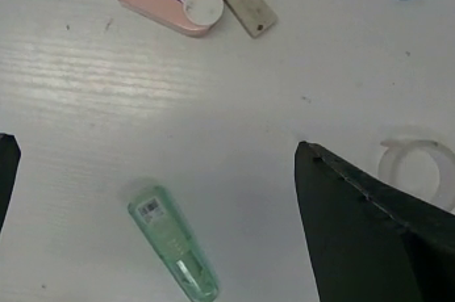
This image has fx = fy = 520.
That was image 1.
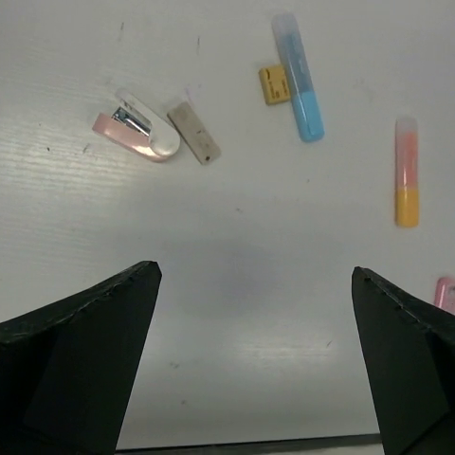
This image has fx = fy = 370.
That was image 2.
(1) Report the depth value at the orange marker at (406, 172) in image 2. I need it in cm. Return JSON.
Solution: {"answer_cm": 39.8}
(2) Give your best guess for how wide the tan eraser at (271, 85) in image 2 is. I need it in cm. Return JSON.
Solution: {"answer_cm": 2.4}
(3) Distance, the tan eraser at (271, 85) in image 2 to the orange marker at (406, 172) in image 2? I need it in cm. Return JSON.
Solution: {"answer_cm": 17.1}
